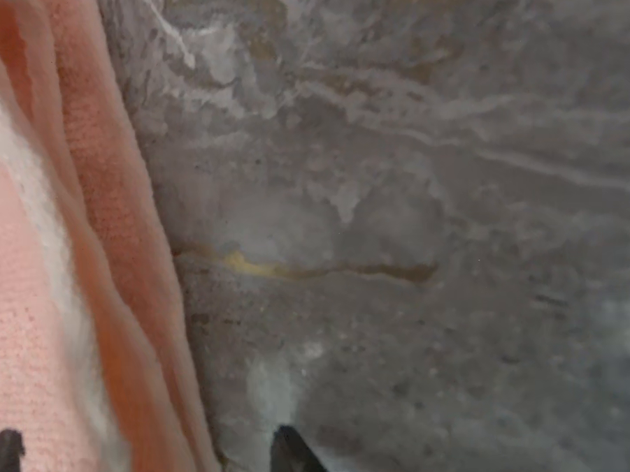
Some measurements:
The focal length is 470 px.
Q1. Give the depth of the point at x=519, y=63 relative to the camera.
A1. ~8.3 centimetres.

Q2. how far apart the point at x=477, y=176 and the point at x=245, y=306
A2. ~4.9 centimetres.

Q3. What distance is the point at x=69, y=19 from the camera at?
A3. ~8.8 centimetres.

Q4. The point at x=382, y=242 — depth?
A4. ~9.5 centimetres.

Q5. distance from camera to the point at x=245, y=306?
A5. ~10.5 centimetres.

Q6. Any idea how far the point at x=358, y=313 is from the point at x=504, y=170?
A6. ~3.4 centimetres.

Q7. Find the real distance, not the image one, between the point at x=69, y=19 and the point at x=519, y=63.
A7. ~8.2 centimetres.

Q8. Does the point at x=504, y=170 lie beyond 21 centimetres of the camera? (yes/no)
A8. No.

